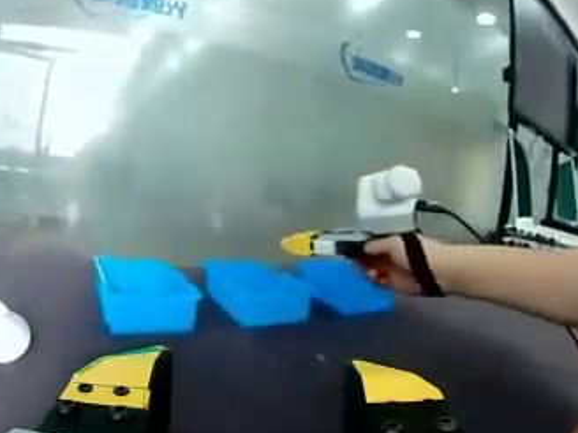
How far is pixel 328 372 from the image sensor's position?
1.305ft

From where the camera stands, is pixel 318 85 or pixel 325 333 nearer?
pixel 325 333

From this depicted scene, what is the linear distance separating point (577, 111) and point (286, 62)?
1.038 meters

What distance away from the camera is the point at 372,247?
426 millimetres

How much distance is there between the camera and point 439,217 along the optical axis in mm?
1198

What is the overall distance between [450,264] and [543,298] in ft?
0.392

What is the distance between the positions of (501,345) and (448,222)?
797mm

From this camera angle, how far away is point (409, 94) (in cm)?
103.7

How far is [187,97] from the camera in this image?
2.295 ft

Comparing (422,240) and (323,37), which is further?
(323,37)

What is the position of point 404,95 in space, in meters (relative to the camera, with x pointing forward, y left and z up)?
(1.025, -0.346, 0.353)

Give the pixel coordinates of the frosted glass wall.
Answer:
(219, 90)

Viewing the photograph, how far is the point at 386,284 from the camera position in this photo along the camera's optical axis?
446mm

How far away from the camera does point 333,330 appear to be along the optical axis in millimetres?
530

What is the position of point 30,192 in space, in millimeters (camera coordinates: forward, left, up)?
(566, 475, 40)

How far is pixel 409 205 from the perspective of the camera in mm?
406

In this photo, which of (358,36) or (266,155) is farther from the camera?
(358,36)

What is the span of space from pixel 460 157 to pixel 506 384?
3.323 feet
